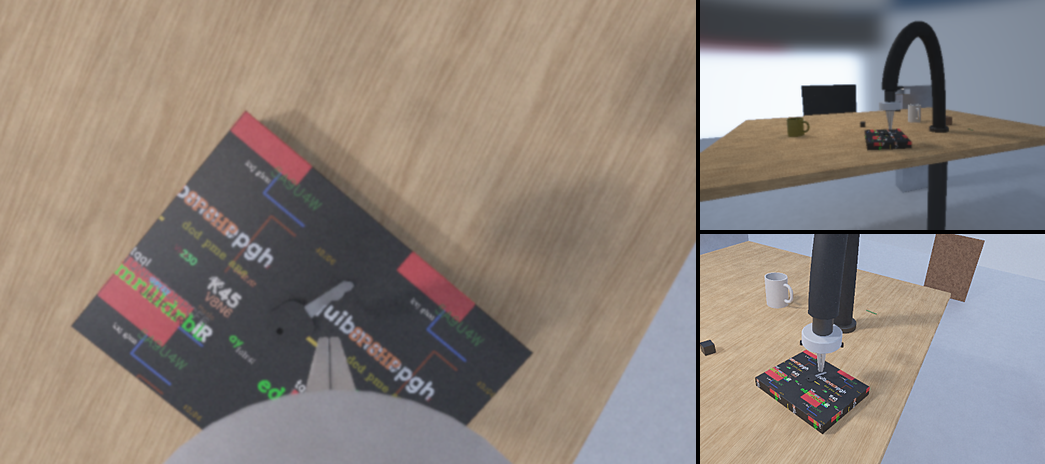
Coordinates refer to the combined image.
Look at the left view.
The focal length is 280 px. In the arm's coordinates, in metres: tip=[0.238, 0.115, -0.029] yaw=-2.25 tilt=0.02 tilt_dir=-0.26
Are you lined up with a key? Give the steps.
Key: at (300, 316)
Spot straight below the gripper: (328, 318)
Gap right in the image ≈ -0.015 m
Gap up in the image ≈ 0.004 m
Image right, in the arm's axes = (cos(yaw), sin(yaw)) = (cos(-2.25), sin(-2.25)) = (-0.628, -0.778)
Image up, in the arm's axes = (-sin(yaw), cos(yaw)) = (0.778, -0.628)
Move = gap right · image right + gap up · image up = -0.015 · (-0.628, -0.778) + 0.004 · (0.778, -0.628) = (0.013, 0.009) m
New position = tip + move = (0.238, 0.115) + (0.013, 0.009) = (0.251, 0.124) m
Distance to move = √(0.013² + 0.009²) = 0.016 m
Lined up (within 0.02 m)? 0.016 < 0.02, so yes
